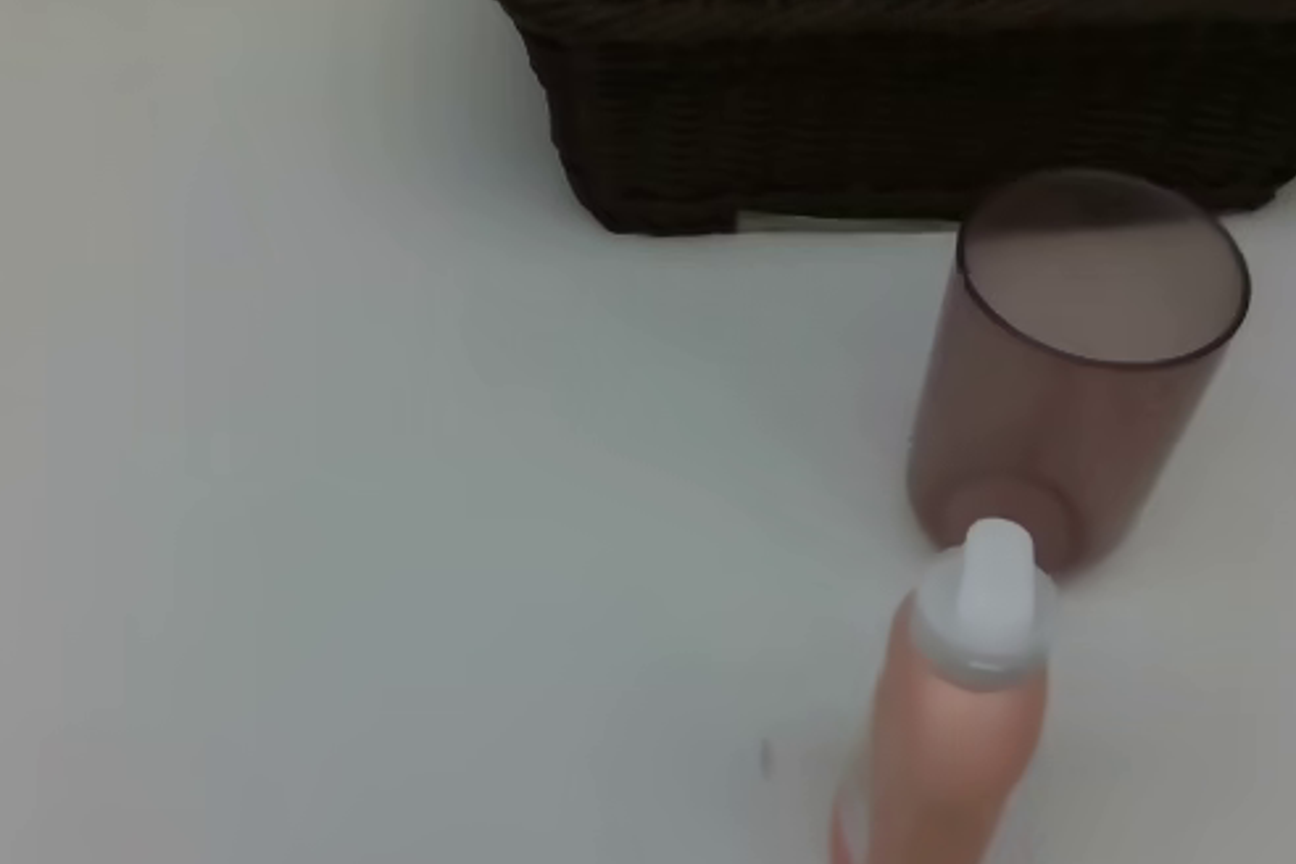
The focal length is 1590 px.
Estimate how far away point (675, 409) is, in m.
0.494
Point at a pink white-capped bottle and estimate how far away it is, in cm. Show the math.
Location: (941, 781)
Edge pixels: (873, 709), (1031, 759)
Size in pixels = √((1031 - 873)² + (759 - 709)²) = 166 px
True size ≈ 3.4 cm
Distance from the camera = focal length × true size / size in pixels = 1590 × 3.4 / 166 = 32.6 cm
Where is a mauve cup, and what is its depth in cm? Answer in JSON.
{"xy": [1076, 356], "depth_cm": 37.5}
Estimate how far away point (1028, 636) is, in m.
0.316
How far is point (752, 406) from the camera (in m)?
0.495
